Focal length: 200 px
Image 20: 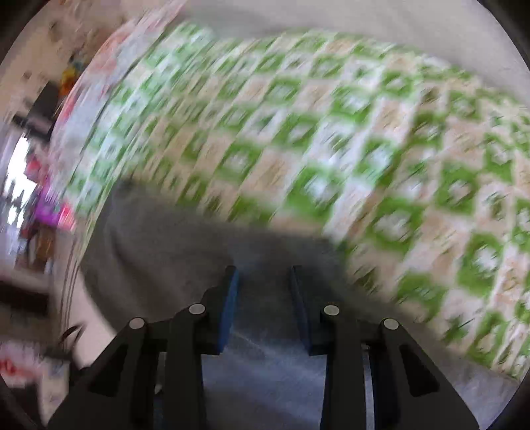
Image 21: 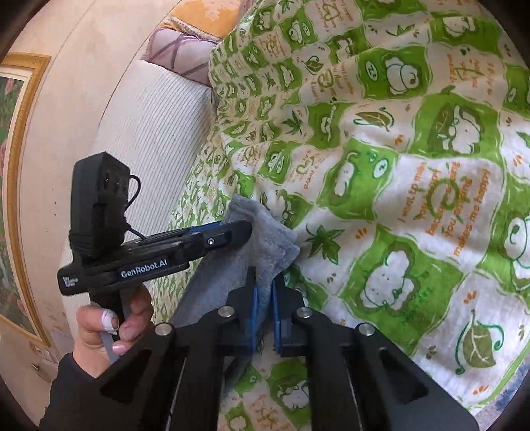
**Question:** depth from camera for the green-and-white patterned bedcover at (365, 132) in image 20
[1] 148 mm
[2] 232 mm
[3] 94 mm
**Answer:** [1] 148 mm

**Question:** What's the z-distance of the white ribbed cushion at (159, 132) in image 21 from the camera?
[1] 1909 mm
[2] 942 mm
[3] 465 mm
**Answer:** [3] 465 mm

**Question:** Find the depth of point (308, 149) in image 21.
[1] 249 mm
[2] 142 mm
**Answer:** [2] 142 mm

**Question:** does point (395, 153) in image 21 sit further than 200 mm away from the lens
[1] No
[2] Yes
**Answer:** [1] No

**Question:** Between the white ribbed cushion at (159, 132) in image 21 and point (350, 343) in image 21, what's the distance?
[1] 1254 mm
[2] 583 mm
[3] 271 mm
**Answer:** [2] 583 mm

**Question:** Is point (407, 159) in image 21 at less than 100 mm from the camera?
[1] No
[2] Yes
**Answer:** [2] Yes

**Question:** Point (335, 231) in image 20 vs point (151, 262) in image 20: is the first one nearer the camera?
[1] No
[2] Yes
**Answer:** [2] Yes

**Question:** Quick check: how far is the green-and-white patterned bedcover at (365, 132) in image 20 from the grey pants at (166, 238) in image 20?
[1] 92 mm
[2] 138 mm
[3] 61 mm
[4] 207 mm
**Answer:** [4] 207 mm

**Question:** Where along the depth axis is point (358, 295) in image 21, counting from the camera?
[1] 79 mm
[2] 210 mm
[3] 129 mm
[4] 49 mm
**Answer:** [1] 79 mm

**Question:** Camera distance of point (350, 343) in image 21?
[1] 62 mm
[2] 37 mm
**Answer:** [1] 62 mm

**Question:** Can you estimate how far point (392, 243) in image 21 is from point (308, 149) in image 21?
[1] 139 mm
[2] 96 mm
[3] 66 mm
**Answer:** [2] 96 mm

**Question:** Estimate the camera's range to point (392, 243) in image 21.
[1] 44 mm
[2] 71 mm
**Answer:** [2] 71 mm

